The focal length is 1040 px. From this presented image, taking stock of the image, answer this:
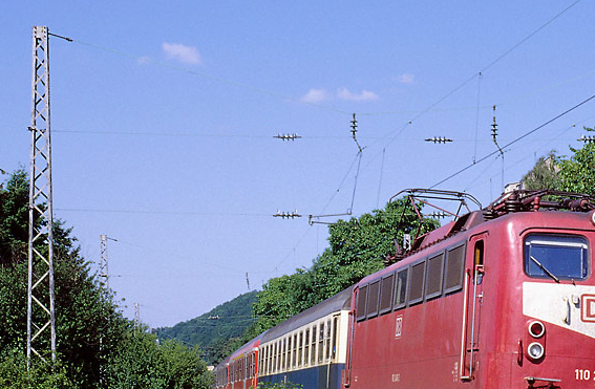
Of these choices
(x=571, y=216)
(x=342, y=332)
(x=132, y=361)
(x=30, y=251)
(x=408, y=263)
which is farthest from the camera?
(x=132, y=361)

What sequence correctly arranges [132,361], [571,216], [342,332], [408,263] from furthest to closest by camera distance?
[132,361] > [342,332] > [408,263] > [571,216]

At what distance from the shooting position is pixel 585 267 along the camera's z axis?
12.7 m

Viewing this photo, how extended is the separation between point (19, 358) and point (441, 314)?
15.0 meters

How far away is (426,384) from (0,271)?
21.7 meters

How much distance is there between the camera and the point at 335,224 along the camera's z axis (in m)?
60.8

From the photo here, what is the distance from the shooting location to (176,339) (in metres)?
37.1

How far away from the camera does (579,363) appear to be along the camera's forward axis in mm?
12379

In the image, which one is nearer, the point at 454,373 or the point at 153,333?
the point at 454,373

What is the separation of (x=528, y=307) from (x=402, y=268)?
4.76m

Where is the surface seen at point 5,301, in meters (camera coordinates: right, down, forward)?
(-9.03, 3.33, 32.80)

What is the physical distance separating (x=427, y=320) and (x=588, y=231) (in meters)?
3.25

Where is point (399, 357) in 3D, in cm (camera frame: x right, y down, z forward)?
(166, 265, 1681)

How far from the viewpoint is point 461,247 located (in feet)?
46.3

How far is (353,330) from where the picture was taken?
20598 mm

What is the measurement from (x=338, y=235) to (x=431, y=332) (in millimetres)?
45980

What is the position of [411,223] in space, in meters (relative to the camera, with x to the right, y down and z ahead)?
(6.25, 1.60, 56.68)

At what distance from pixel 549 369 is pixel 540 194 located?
259 cm

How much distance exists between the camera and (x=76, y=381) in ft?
107

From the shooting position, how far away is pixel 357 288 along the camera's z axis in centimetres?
2066

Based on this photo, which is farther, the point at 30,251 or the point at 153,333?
the point at 153,333

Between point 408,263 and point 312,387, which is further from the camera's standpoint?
point 312,387

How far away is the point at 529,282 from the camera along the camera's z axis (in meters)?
12.6
